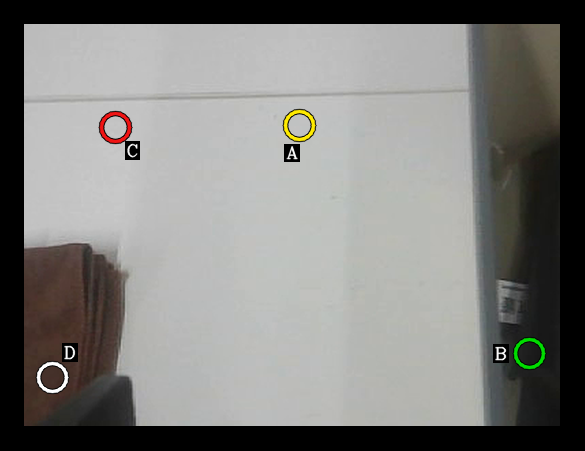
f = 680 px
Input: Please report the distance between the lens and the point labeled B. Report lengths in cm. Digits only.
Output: 38.8
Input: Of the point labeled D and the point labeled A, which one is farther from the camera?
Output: point labeled A
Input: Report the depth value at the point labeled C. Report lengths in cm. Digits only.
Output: 55.0
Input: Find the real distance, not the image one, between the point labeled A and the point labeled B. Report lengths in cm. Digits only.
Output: 24.0
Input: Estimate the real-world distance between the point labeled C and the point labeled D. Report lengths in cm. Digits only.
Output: 20.3
